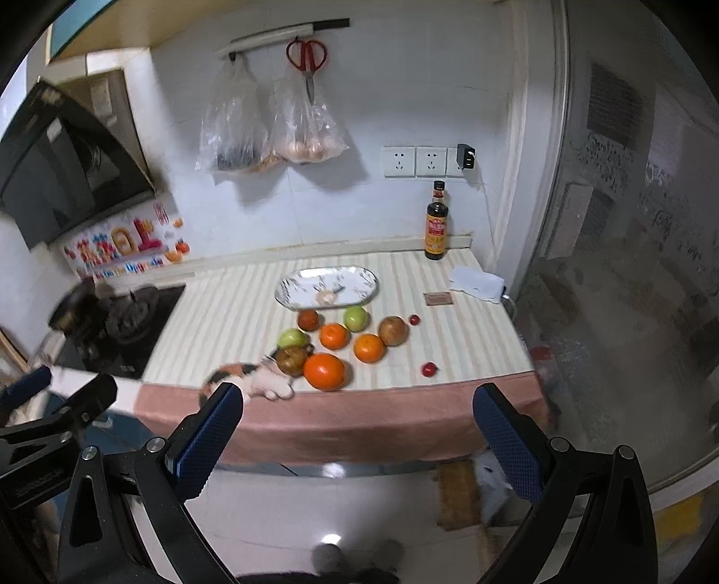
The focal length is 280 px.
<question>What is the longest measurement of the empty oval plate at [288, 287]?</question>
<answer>284mm</answer>
